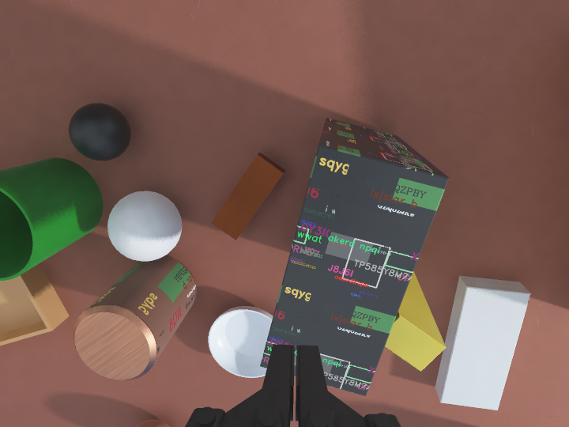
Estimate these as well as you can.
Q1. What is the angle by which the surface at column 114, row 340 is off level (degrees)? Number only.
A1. 0

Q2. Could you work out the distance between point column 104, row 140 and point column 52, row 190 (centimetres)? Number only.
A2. 6.5

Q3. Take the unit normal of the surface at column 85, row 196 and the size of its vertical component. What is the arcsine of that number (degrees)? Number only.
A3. 1

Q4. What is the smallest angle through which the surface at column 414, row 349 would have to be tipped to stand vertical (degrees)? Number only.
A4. 90

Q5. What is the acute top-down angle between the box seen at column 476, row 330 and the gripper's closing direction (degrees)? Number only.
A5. 87

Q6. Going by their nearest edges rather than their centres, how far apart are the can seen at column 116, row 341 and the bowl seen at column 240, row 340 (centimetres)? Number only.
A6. 2.9

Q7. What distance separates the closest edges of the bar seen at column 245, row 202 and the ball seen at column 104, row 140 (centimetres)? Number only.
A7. 10.3

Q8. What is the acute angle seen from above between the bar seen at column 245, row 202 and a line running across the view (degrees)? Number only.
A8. 55

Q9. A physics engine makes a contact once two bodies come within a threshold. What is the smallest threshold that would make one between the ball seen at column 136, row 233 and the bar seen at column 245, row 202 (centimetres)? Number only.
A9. 2.8

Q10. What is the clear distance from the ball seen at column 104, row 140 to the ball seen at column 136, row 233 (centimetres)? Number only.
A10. 3.5

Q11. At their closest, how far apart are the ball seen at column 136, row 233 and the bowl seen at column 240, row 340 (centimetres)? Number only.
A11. 8.6

